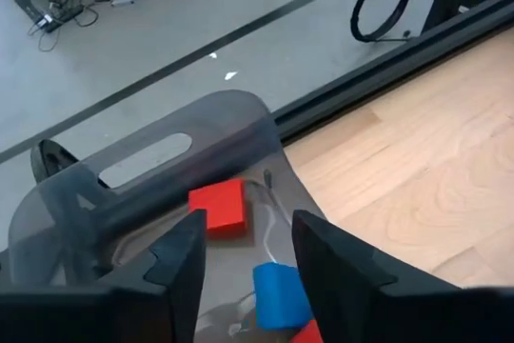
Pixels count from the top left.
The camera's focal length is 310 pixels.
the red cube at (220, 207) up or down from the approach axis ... down
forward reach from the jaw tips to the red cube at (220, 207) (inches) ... 3
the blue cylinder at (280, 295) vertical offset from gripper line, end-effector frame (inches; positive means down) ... 2
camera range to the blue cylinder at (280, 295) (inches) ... 6
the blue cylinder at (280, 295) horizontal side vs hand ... right
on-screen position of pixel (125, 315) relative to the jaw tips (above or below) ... below
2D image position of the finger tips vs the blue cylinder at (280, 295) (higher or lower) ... higher
